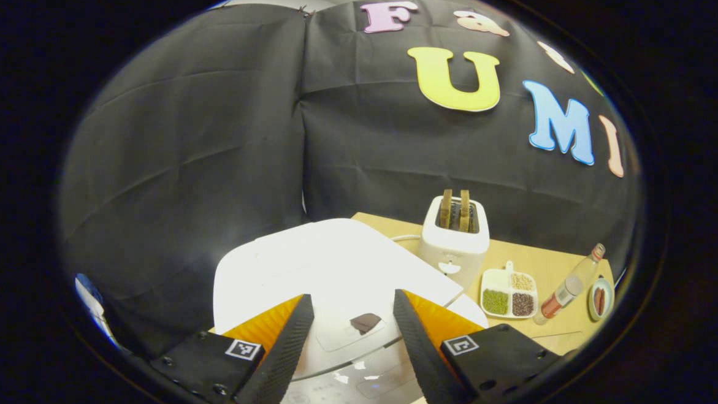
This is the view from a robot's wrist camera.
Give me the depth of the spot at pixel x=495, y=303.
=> 11 inches
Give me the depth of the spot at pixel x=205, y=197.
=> 20 inches
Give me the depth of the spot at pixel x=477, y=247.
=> 11 inches
